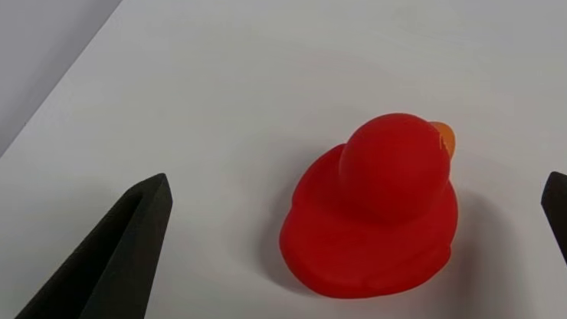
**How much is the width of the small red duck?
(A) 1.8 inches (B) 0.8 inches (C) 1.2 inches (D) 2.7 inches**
A

